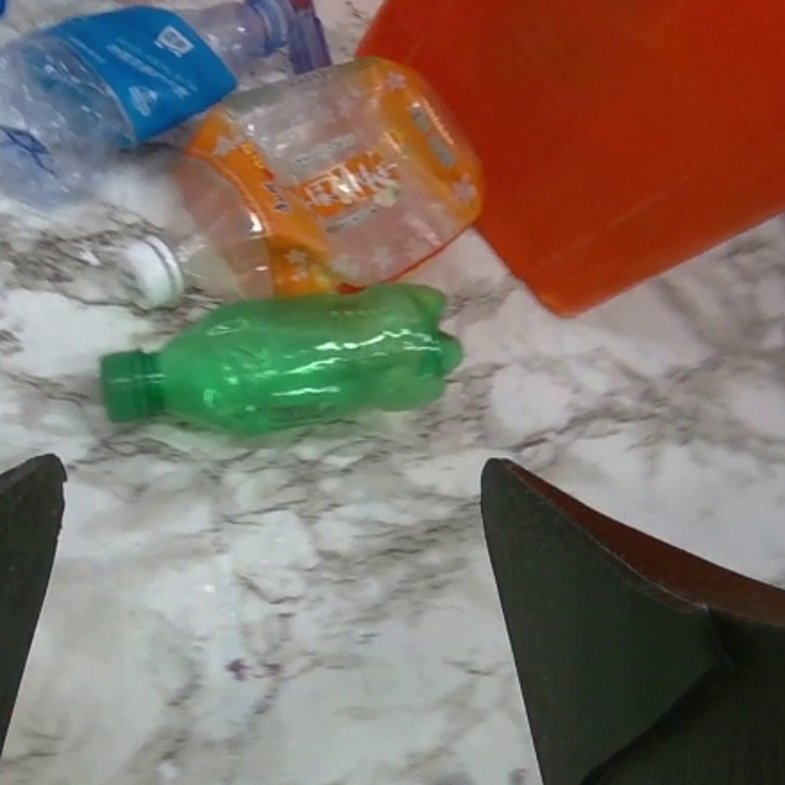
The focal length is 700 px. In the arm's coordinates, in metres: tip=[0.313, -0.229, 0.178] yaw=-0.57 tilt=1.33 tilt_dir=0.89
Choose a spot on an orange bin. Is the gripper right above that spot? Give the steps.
Orange bin: pixel (651, 99)
Going straight down, the gripper lands at: (115, 586)
Offset right in the picture ≈ 0.206 m
Offset up in the picture ≈ 0.225 m
Picture right, in the arm's axes = (cos(yaw), sin(yaw)) = (cos(-0.57), sin(-0.57)) = (0.842, -0.540)
Picture up, in the arm's axes = (-sin(yaw), cos(yaw)) = (0.540, 0.842)
Move = offset right × picture right + offset up × picture up = 0.206 × (0.842, -0.540) + 0.225 × (0.540, 0.842) = (0.295, 0.078) m
Target = tip + move = (0.313, -0.229) + (0.295, 0.078) = (0.608, -0.151) m
Length of the move = √(0.295² + 0.078²) = 0.305 m
Lined up (within 0.02 m)? 0.305 ≥ 0.02, so no
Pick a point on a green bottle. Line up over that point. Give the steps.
Green bottle: pixel (263, 367)
Going straight down, the gripper lands at: (115, 586)
Offset right in the picture ≈ 0.041 m
Offset up in the picture ≈ 0.084 m
Picture right, in the arm's axes = (cos(yaw), sin(yaw)) = (cos(-0.57), sin(-0.57)) = (0.842, -0.540)
Picture up, in the arm's axes = (-sin(yaw), cos(yaw)) = (0.540, 0.842)
Move = offset right × picture right + offset up × picture up = 0.041 × (0.842, -0.540) + 0.084 × (0.540, 0.842) = (0.080, 0.049) m
Target = tip + move = (0.313, -0.229) + (0.080, 0.049) = (0.393, -0.180) m
Length of the move = √(0.080² + 0.049²) = 0.094 m
Lined up before moving (within 0.02 m)? 0.094 ≥ 0.02, so no
